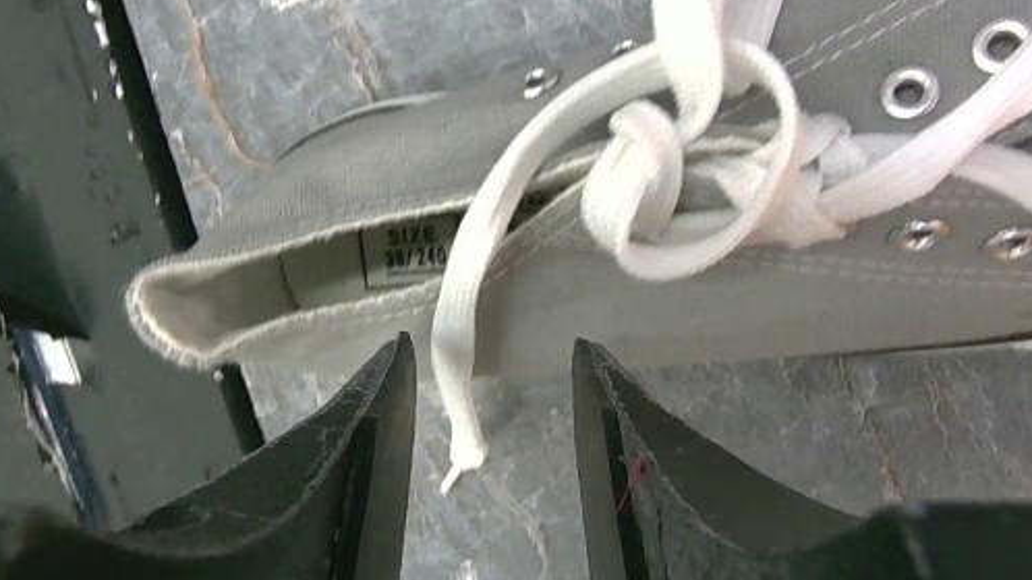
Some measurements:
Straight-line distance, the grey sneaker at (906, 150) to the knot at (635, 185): 4 cm.
